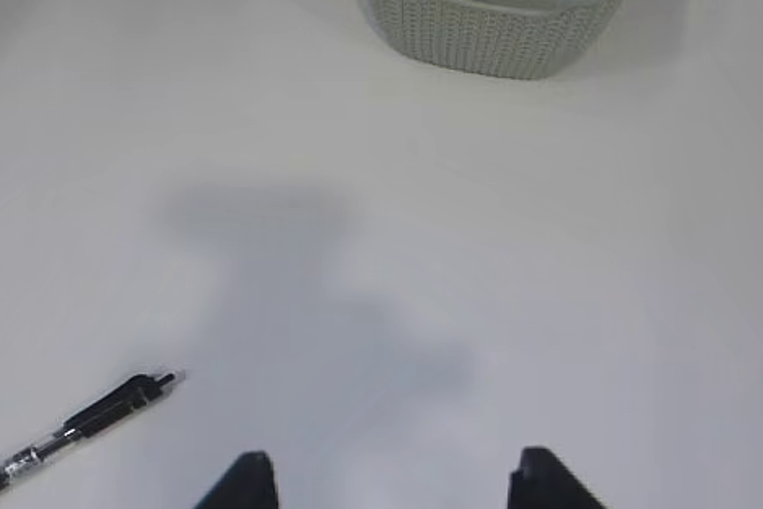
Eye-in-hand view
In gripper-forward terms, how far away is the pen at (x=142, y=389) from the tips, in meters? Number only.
0.260

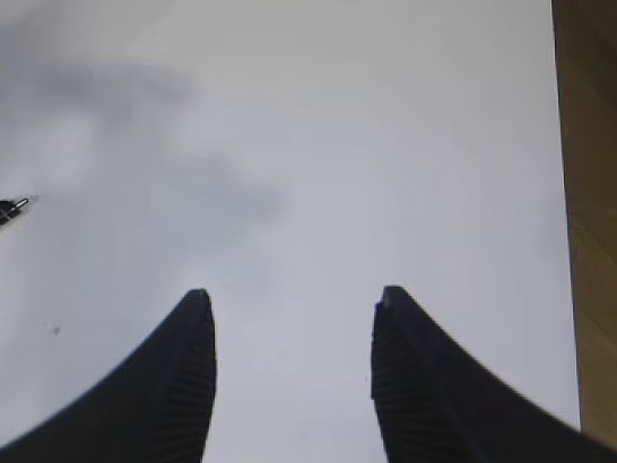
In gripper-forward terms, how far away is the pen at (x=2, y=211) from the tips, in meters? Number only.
0.259

